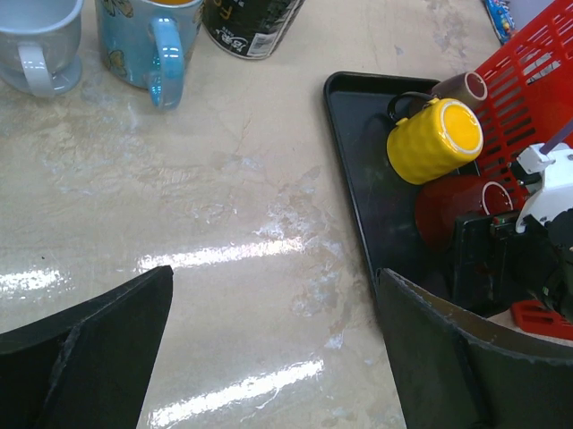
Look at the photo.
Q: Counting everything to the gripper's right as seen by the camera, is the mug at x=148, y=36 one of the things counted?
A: No
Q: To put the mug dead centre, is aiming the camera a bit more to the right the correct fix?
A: No
